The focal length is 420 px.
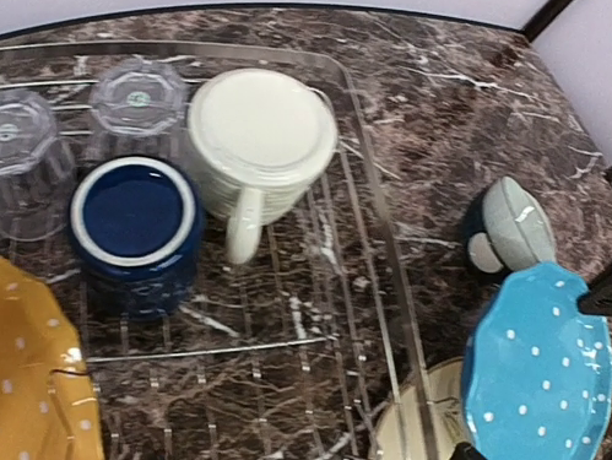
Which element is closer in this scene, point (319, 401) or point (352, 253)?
point (319, 401)

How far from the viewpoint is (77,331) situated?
28.4 centimetres

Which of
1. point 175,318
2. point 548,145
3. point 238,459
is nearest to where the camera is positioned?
point 238,459

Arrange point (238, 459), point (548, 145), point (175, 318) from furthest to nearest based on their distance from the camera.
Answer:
1. point (548, 145)
2. point (175, 318)
3. point (238, 459)

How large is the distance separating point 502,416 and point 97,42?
0.511 metres

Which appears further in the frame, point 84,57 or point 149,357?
point 84,57

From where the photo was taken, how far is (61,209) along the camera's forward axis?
277 mm

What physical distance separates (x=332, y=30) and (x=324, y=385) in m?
0.437

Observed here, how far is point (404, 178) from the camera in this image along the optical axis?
1.469 ft

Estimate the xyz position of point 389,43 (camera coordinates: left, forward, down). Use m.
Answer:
(-0.117, 0.546, -0.262)

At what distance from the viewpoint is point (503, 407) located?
0.868 ft

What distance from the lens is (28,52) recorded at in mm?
360

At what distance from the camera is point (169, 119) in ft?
0.840

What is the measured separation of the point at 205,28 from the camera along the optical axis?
0.449 meters

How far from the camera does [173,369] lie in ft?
0.975

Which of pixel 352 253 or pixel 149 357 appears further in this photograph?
pixel 352 253

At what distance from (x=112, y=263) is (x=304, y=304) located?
0.185 metres

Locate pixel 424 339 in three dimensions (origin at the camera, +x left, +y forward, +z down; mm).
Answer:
(-112, 377, 102)

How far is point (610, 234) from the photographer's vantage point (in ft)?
1.854

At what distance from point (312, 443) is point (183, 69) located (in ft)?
1.261

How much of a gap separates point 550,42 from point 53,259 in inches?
38.68

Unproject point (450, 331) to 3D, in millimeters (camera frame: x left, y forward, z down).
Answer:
(-143, 390, 99)

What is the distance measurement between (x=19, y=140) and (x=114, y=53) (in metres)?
0.225
